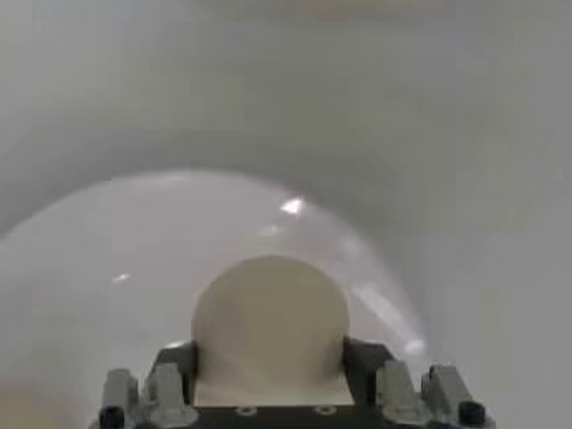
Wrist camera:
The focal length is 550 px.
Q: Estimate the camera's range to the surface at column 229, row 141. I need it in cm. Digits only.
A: 33.9
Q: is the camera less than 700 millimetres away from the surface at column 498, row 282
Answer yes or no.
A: Yes
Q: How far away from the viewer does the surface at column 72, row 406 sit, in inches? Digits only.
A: 11.7
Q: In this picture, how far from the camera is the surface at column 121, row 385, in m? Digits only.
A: 0.169
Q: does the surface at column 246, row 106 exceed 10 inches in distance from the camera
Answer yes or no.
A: Yes
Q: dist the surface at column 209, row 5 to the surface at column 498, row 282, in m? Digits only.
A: 0.277
